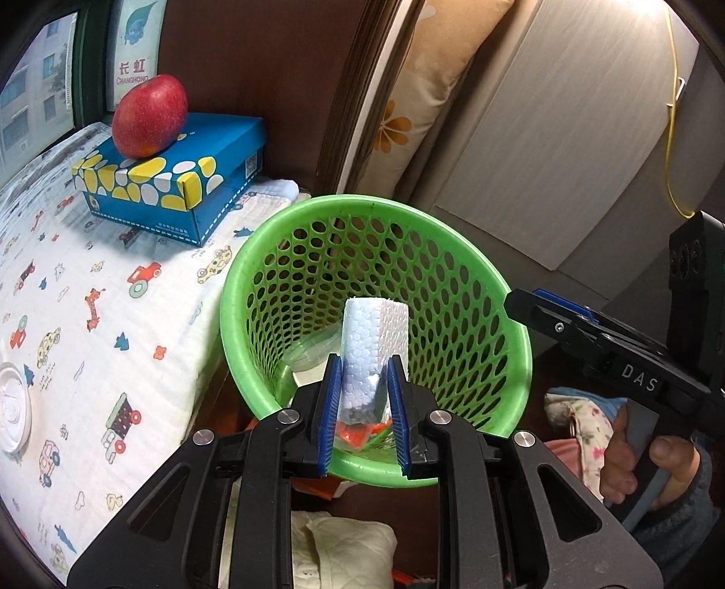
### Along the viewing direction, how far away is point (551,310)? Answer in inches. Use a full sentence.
Point (551,310) has a depth from the camera of 5.1 inches.

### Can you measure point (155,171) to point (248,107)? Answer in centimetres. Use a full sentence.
The distance separating point (155,171) and point (248,107) is roughly 15.8 centimetres.

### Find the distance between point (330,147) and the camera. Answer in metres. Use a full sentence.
The range from the camera to point (330,147) is 0.317 metres.

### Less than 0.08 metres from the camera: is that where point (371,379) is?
No.

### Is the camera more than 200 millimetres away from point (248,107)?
Yes.

